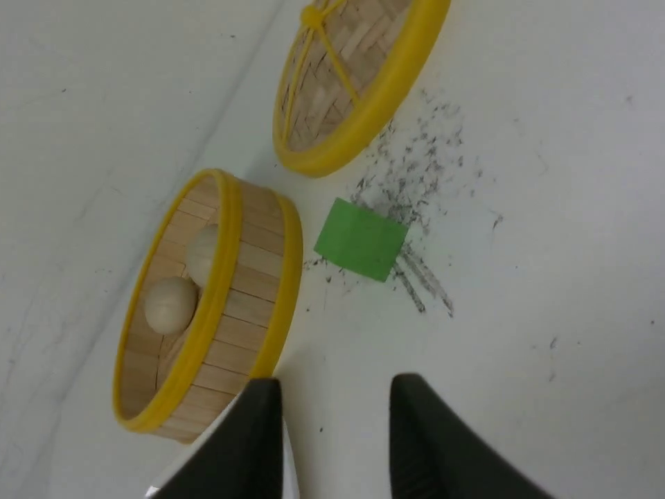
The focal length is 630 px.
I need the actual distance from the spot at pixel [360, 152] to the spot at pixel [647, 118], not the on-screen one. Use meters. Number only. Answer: 0.227
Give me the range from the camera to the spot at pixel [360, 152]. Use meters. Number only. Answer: 0.456
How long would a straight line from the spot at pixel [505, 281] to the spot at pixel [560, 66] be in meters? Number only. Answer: 0.108
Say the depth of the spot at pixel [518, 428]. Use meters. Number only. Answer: 0.254
